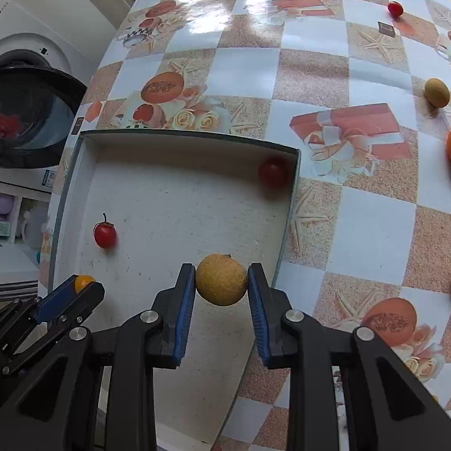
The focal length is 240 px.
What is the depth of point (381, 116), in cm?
15.3
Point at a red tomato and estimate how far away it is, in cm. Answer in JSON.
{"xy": [272, 171], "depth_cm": 15.8}
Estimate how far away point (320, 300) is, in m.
0.155
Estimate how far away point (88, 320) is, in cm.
21.3
